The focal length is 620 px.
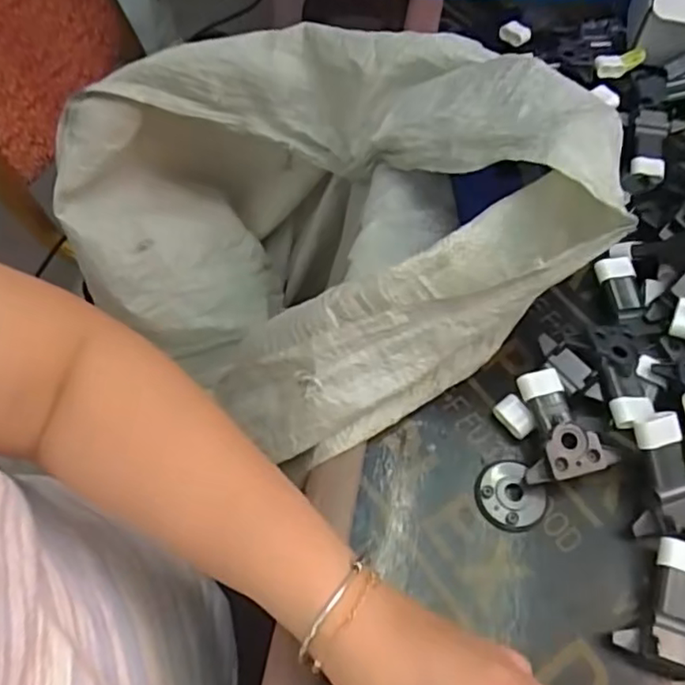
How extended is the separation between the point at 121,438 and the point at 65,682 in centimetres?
11.3

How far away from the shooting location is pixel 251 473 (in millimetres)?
307

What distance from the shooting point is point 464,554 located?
361mm

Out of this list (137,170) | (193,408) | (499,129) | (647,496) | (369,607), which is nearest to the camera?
(369,607)

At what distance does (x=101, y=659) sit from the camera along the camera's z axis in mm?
311

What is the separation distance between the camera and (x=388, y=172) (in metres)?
0.499

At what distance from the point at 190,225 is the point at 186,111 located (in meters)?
0.130

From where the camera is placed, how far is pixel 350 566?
293 mm

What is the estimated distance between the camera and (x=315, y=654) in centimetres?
27.8

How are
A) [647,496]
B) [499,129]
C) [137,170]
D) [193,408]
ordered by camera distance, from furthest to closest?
[137,170], [499,129], [647,496], [193,408]

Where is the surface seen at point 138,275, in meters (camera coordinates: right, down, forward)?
(-0.213, -0.070, 0.653)

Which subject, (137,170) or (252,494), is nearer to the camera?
(252,494)

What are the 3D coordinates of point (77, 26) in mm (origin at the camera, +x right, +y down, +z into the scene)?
(-356, -425, 832)

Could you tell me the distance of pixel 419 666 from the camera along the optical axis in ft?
0.873

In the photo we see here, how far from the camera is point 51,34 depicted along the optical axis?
0.792 metres

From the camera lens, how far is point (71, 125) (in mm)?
585

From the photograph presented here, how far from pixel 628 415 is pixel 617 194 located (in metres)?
0.129

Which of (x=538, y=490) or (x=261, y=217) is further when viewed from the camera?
(x=261, y=217)

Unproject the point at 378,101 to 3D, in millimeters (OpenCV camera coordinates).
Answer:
(30, -201, 517)

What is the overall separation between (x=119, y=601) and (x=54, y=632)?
5.3 centimetres

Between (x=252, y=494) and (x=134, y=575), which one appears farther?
(x=134, y=575)

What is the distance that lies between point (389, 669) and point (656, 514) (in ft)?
0.613

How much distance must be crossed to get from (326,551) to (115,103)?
0.476m
